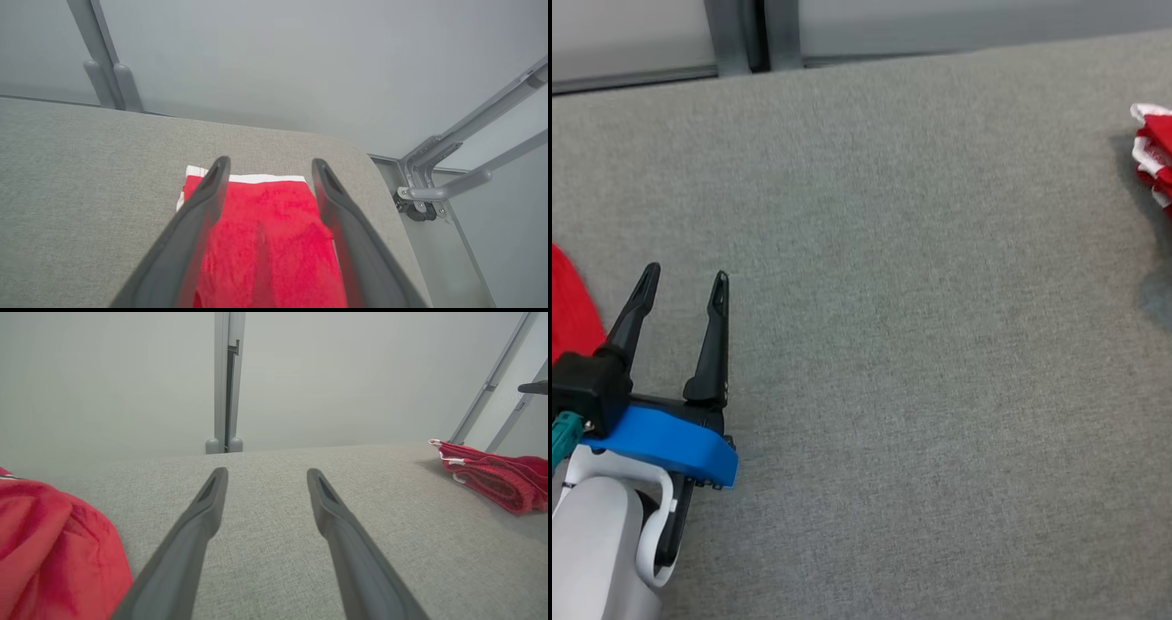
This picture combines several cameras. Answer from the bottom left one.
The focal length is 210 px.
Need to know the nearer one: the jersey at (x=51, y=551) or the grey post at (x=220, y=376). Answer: jersey
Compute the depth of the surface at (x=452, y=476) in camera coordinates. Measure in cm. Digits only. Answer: 34.4
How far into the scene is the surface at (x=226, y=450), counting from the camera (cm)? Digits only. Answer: 65.3
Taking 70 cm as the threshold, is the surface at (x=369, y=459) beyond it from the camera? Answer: no
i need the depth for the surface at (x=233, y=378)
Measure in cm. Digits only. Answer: 54.5
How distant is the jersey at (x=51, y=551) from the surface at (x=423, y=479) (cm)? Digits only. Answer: 42.9
